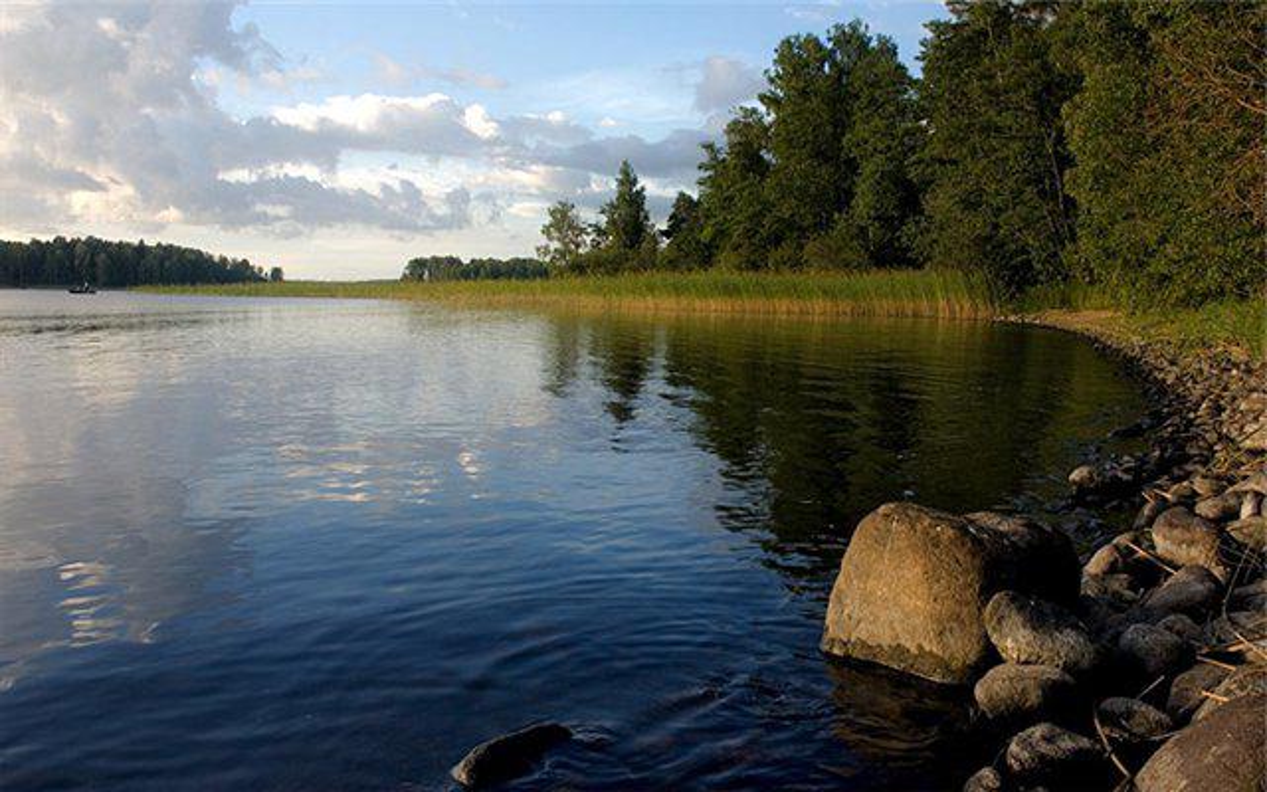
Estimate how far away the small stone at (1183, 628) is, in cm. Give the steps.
Edge pixels: (1160, 619), (1201, 641)
Actual size ≈ 38.1 cm
Apparent size = √((1201 - 1160)² + (641 - 619)²) = 47 px
Focal length ≈ 950 px
Distance = focal length × actual size / apparent size = 950 × 38.1 / 47 = 770.1 cm
